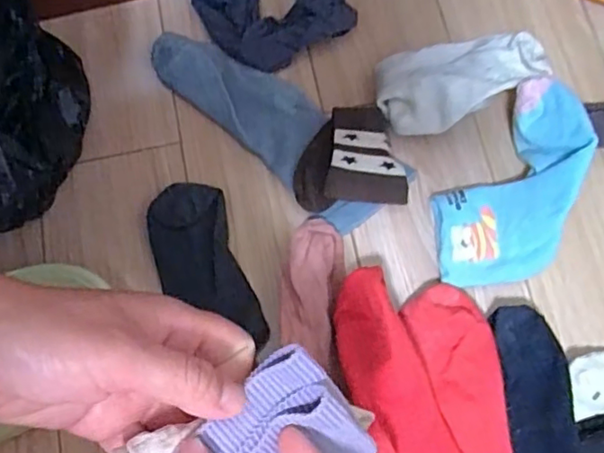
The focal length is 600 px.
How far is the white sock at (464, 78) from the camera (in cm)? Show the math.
Endpoints: (375, 102), (550, 64)
Real size ≈ 14.7 cm
Size in the image = √((550 − 375)² + (102 − 64)²) = 179 px
Distance = focal length × real size / size in the image = 600 × 14.7 / 179 = 49.3 cm
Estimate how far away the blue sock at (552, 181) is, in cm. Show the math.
Endpoints: (581, 103), (442, 282)
Real size ≈ 17.2 cm
Size in the image = √((581 − 442)² + (282 − 103)²) = 227 px
Distance = focal length × real size / size in the image = 600 × 17.2 / 227 = 45.5 cm
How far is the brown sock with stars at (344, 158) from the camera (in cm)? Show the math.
Endpoints: (293, 180), (407, 180)
Real size ≈ 9.2 cm
Size in the image = 407 − 293 = 114 px
Distance = focal length × real size / size in the image = 600 × 9.2 / 114 = 48.4 cm
